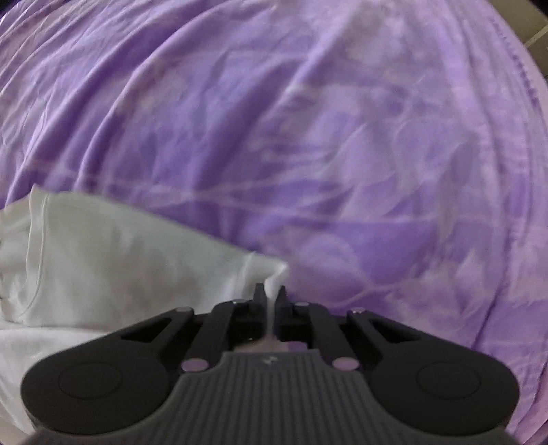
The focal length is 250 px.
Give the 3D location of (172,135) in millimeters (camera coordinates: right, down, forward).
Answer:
(-76, -72, 174)

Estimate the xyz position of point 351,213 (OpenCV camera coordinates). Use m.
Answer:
(0.061, -0.013, 0.190)

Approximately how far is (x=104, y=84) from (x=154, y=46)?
5.9cm

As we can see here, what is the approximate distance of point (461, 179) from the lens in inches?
7.94

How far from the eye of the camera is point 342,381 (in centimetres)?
4.9

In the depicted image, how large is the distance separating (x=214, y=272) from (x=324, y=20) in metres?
0.269

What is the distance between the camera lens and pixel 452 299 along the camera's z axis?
199 mm

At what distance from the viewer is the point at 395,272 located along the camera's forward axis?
0.190 meters

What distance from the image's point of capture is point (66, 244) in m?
0.156

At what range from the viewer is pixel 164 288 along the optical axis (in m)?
0.173

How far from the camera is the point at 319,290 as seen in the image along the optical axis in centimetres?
18.6

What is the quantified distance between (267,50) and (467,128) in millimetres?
227

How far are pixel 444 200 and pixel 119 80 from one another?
316mm

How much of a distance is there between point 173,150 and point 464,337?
341 mm

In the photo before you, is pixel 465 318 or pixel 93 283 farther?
pixel 465 318

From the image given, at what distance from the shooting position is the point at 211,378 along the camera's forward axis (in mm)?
50

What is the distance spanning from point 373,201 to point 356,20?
0.206 metres

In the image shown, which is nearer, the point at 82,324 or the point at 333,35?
the point at 82,324

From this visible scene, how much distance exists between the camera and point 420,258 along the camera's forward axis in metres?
0.194

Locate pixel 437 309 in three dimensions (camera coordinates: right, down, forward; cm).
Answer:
(15.6, 7.4, 19.5)

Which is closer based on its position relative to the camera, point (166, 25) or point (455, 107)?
point (166, 25)
